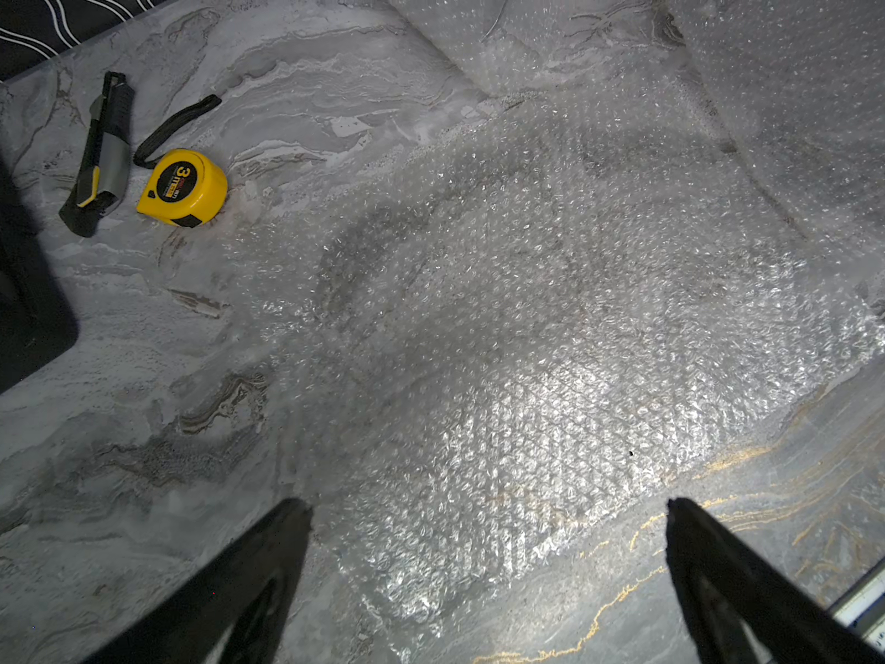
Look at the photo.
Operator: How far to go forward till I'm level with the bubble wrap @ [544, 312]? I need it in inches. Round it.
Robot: 8 in ahead.
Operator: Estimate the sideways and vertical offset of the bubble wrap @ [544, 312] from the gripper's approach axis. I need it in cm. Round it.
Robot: Move the gripper 4 cm to the right and 4 cm down.
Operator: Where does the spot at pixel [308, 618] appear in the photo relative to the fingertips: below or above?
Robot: In the photo, the spot at pixel [308, 618] is below the fingertips.
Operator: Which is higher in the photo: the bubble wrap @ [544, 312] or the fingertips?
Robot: The bubble wrap @ [544, 312] is higher in the photo.
